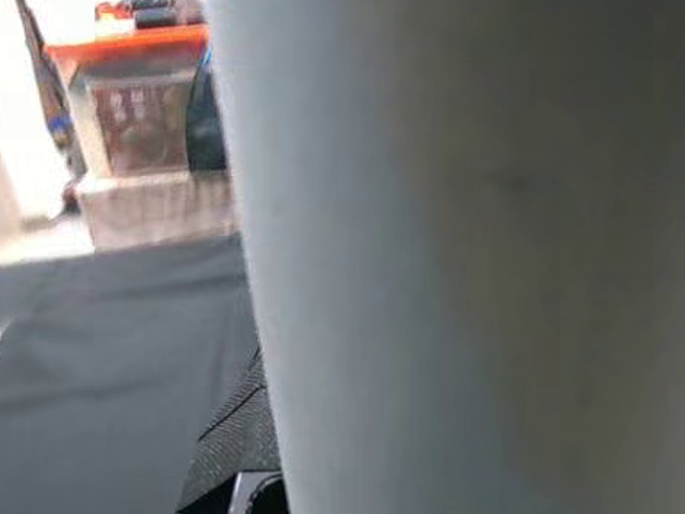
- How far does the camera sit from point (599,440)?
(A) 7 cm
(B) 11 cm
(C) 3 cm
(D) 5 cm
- D
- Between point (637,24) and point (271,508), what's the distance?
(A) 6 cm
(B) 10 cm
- A
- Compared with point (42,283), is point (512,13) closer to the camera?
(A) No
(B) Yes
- B
